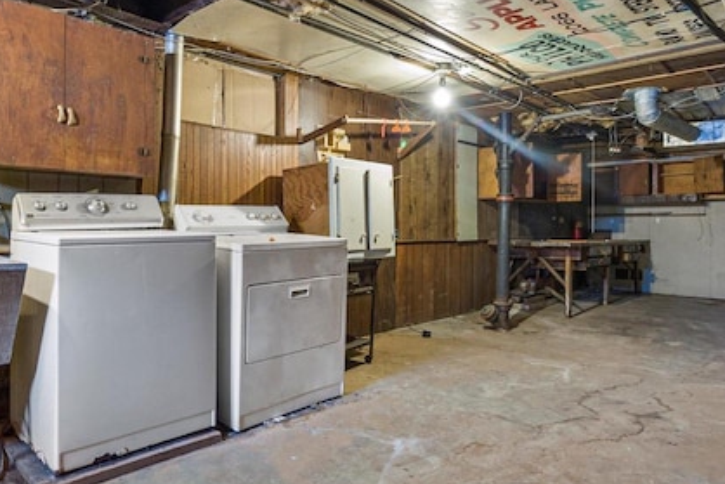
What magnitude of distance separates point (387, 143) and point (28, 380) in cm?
383

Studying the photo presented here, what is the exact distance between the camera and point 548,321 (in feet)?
19.3

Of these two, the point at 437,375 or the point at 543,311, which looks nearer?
the point at 437,375

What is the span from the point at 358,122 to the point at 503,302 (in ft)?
7.94

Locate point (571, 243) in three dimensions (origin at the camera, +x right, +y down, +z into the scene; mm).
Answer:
(2414, 23, 6089)

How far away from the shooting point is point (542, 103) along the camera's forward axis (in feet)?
17.8

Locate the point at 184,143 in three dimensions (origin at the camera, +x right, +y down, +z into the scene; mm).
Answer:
(-1244, -687, 3516)

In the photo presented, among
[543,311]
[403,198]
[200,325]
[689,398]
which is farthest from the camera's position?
[543,311]

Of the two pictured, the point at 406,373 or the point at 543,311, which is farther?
the point at 543,311

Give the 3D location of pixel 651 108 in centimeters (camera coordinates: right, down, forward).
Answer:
(254, -118, 468)

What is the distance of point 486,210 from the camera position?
6.63 m

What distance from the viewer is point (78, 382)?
2.09m

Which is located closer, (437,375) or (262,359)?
(262,359)

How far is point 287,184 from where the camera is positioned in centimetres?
409

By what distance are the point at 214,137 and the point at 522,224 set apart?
526 centimetres

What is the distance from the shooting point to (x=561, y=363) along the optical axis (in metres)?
4.15

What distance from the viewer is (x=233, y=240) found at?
284 centimetres

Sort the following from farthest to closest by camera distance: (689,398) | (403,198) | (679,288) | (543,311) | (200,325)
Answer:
(679,288) > (543,311) > (403,198) > (689,398) > (200,325)

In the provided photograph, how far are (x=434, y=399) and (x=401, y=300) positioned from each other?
7.04 ft

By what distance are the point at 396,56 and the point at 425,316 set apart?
292 cm

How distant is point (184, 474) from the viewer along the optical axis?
221 cm

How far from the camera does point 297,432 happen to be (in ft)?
8.79

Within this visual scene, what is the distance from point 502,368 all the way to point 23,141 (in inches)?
135
